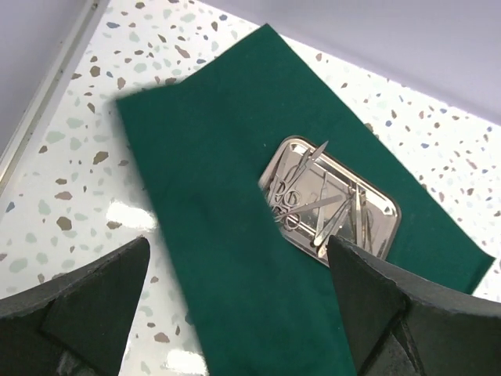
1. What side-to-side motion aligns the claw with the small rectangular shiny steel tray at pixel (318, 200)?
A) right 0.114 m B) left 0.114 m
A
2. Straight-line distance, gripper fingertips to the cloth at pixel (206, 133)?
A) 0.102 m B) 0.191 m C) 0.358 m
C
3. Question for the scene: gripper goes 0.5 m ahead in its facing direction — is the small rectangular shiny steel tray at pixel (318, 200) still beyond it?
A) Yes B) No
B
